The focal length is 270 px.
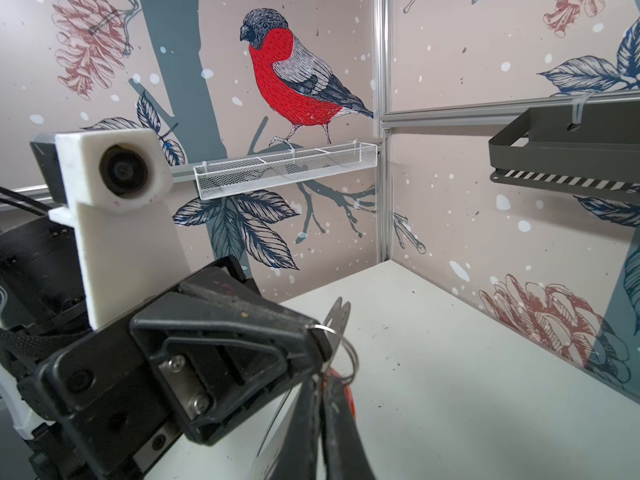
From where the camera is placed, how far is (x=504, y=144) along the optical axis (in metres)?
0.428

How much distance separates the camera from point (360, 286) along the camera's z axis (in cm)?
78.8

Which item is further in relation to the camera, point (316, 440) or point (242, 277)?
point (242, 277)

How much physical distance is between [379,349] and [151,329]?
1.751ft

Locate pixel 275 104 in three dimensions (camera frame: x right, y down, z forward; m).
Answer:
(-0.110, -0.318, 0.671)

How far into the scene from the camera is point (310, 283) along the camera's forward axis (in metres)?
0.870

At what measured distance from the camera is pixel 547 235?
522mm

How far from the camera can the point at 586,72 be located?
41.8 cm

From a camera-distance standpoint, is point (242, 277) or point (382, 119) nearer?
point (242, 277)

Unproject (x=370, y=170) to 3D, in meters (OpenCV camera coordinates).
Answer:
(0.159, -0.207, 0.851)

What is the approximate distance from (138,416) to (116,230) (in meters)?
0.076

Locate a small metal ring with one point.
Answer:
(325, 327)

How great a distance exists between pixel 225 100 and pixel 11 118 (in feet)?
1.222

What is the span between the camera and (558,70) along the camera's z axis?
446 millimetres

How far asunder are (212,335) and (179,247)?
0.068 meters

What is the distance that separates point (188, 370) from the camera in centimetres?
12.1

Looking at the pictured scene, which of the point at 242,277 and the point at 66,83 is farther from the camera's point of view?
the point at 66,83

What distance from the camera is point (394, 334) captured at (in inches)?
23.83
